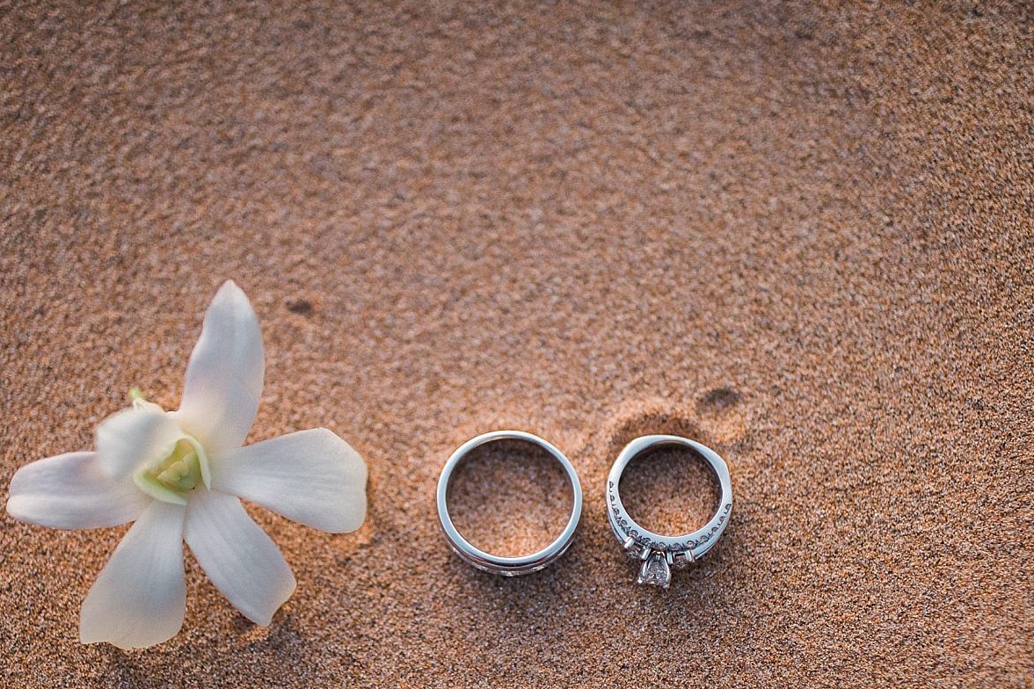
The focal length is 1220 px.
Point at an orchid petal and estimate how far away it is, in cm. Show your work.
Location: (225, 373)
Opposite edges: (214, 453), (236, 285)
Apparent size = √((236 − 214)² + (453 − 285)²) = 169 px
Real size ≈ 2.5 cm
Distance from the camera = focal length × real size / apparent size = 1220 × 2.5 / 169 = 18.0 cm
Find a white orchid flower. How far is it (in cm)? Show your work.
Location: (194, 489)
Opposite edges: (83, 604), (323, 428)
Apparent size = √((323 − 83)² + (604 − 428)²) = 298 px
Real size ≈ 4.5 cm
Distance from the camera = focal length × real size / apparent size = 1220 × 4.5 / 298 = 18.4 cm
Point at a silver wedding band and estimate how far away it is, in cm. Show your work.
Location: (493, 558)
Opposite edges: (473, 438), (535, 571)
Apparent size = √((535 − 473)² + (571 − 438)²) = 147 px
Real size ≈ 2.4 cm
Distance from the camera = focal length × real size / apparent size = 1220 × 2.4 / 147 = 19.9 cm
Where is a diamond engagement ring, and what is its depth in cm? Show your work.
Location: (666, 544)
Opposite edges: (658, 586), (673, 436)
Apparent size = √((673 − 658)² + (586 − 436)²) = 151 px
Real size ≈ 2.4 cm
Distance from the camera = focal length × real size / apparent size = 1220 × 2.4 / 151 = 19.4 cm
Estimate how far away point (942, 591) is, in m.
0.204
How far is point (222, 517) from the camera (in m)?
0.188
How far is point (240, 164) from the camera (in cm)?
22.6
